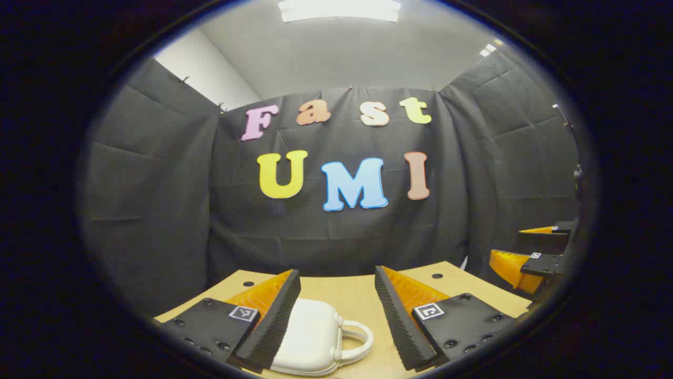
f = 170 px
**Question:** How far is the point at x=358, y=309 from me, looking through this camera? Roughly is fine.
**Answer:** roughly 51 centimeters

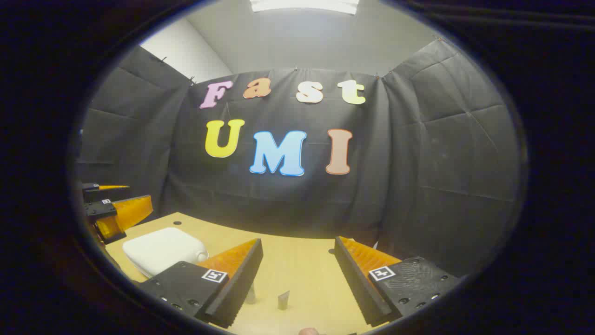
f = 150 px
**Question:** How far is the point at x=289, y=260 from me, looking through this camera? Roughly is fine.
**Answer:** roughly 50 centimeters

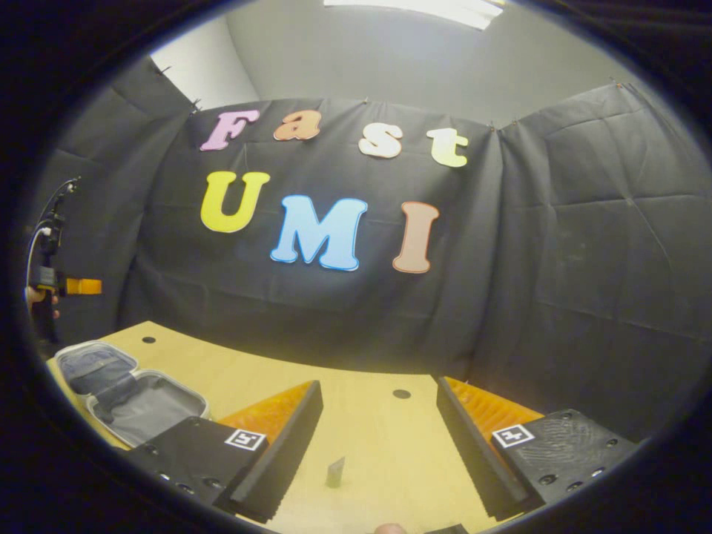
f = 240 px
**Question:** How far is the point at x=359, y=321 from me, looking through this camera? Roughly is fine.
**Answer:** roughly 84 centimeters

